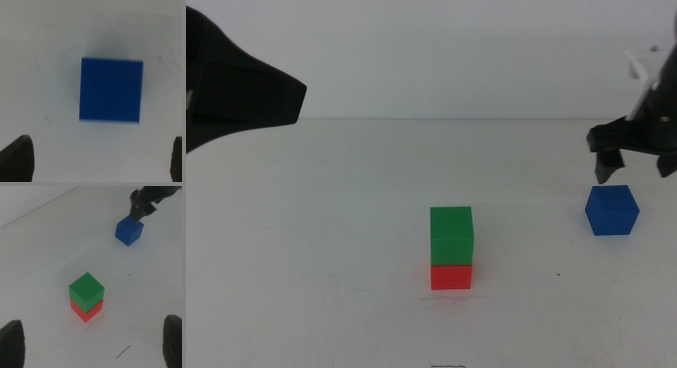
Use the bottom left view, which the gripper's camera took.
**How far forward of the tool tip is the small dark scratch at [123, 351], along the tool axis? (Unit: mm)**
289 millimetres

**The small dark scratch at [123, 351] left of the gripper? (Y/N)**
N

